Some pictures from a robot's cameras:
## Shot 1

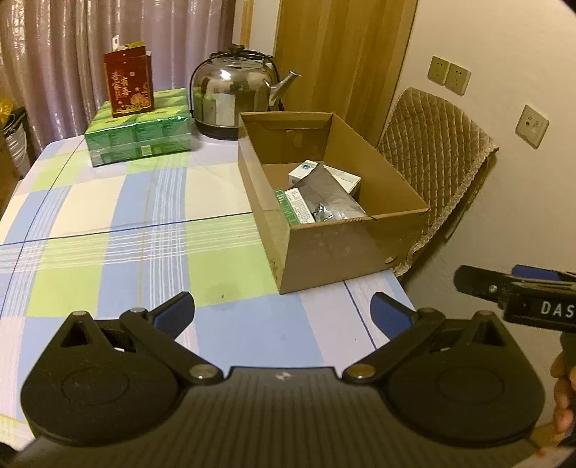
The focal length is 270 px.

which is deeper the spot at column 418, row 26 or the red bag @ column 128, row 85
spot at column 418, row 26
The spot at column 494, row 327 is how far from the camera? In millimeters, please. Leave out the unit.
69
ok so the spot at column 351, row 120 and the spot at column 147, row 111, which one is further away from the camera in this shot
spot at column 351, row 120
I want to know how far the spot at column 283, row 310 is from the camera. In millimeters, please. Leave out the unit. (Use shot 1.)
347
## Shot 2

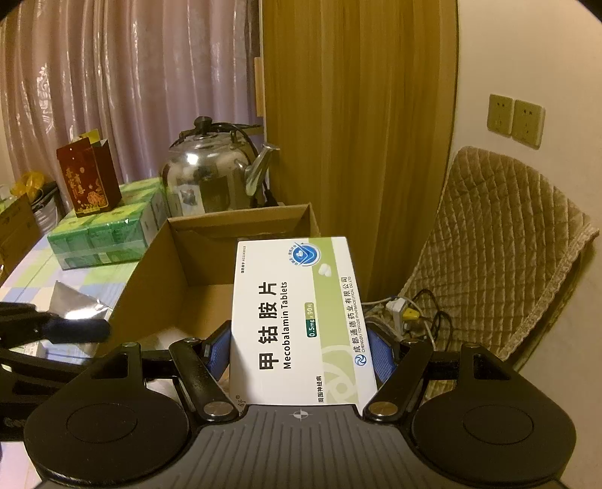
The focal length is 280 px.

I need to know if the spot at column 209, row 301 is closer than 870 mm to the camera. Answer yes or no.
Yes
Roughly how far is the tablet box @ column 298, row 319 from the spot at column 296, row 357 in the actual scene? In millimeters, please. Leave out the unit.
19
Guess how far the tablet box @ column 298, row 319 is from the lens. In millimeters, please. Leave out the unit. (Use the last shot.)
130
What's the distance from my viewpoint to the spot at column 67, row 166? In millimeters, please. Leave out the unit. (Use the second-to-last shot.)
515
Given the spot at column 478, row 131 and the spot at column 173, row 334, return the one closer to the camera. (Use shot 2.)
spot at column 173, row 334
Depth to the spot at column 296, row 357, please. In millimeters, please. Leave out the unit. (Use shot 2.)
118
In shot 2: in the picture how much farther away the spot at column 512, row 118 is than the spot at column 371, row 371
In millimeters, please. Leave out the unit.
295
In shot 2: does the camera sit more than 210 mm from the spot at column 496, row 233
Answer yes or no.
Yes
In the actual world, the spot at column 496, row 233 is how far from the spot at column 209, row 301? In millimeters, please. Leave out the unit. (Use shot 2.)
548
